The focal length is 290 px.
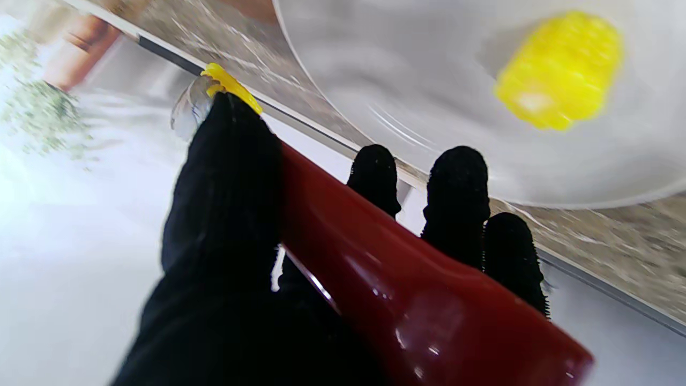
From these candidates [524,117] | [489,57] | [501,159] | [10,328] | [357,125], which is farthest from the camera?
[10,328]

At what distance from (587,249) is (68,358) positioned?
73.9 centimetres

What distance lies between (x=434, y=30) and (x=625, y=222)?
0.819ft

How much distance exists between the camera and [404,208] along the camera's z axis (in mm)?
496

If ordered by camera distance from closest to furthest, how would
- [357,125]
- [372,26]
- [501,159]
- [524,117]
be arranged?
[524,117] → [372,26] → [501,159] → [357,125]

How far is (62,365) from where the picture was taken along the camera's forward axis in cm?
43.4

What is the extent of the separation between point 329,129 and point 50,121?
1.726 feet

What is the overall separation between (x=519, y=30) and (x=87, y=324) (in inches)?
25.32

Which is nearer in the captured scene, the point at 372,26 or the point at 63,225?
the point at 372,26

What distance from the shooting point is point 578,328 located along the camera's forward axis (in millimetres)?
444

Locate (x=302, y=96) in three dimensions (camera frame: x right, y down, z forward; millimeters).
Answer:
(-57, -129, 375)

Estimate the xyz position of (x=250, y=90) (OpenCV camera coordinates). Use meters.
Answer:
(-0.155, -0.170, 0.466)

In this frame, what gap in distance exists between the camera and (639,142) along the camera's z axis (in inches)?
6.18

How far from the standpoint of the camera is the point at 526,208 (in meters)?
0.336

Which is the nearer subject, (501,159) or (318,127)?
(501,159)

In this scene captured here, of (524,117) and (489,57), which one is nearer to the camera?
(524,117)

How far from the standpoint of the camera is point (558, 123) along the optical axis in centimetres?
14.4

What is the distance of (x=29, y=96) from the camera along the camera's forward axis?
20.88 inches

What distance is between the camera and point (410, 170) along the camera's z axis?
1.420ft

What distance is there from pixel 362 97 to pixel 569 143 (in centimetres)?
15.3

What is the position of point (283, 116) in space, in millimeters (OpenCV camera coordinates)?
(-106, -137, 492)

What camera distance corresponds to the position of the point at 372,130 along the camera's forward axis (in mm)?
267

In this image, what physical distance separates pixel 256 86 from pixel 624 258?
19.99 inches
